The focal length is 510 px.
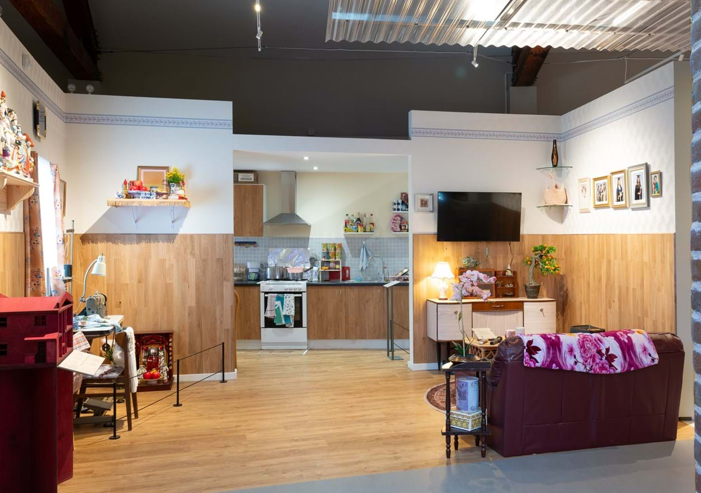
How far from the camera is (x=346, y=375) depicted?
5929 millimetres

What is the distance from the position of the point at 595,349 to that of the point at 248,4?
5801 millimetres

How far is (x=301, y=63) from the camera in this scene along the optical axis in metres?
7.97

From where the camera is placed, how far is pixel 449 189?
6.35 metres

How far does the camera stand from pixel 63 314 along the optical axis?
10.1 feet

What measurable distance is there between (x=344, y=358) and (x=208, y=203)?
8.93 ft

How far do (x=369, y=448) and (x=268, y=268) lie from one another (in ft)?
15.9

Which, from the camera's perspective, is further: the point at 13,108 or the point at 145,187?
the point at 145,187

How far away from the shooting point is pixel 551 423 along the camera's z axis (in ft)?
11.1

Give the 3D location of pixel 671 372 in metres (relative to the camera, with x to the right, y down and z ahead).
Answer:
(2.27, 0.89, 3.59)

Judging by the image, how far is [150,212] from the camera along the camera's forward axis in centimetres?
563

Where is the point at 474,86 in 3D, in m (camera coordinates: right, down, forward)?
(1.96, -2.53, 8.18)

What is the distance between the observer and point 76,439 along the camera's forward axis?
3903mm

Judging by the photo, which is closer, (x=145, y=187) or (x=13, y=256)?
(x=13, y=256)

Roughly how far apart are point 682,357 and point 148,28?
7.32 m

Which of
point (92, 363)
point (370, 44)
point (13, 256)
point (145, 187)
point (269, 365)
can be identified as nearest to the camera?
point (92, 363)

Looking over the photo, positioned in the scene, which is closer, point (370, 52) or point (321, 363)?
point (321, 363)

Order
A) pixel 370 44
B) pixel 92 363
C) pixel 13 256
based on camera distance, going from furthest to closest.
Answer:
pixel 370 44, pixel 13 256, pixel 92 363

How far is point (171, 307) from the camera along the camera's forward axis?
5639mm

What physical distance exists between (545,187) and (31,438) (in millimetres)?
5899

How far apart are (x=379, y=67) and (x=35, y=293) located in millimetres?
6013

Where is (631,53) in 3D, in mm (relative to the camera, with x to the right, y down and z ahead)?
(4214, -2901, 7773)

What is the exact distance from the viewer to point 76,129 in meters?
5.48
